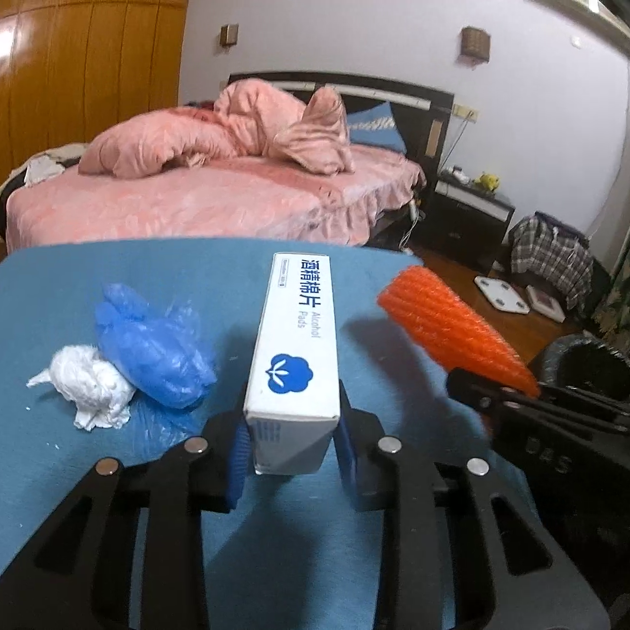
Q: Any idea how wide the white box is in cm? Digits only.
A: 3.0
